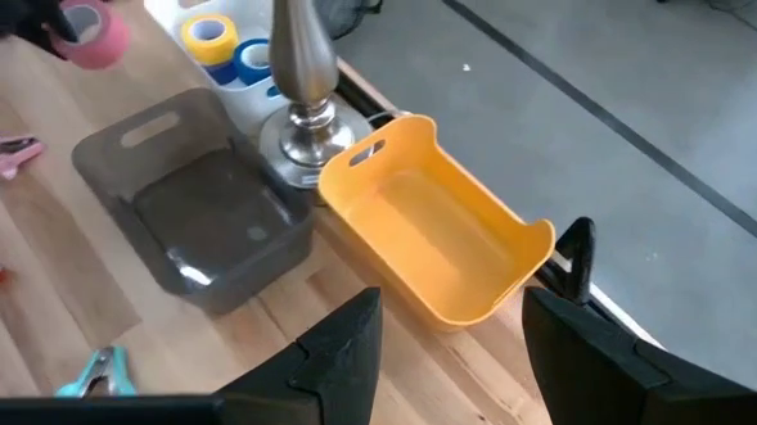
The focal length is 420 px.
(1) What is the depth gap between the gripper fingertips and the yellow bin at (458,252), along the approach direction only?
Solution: Around 314 mm to go.
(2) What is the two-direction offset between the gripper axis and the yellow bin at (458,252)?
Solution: The alignment correction needed for the yellow bin at (458,252) in the gripper's own frame is 30 mm to the right and 122 mm down.
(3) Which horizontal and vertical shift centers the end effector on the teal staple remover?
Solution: Shift 275 mm to the left and 177 mm down.
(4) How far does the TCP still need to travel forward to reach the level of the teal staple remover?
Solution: 187 mm along the approach axis.
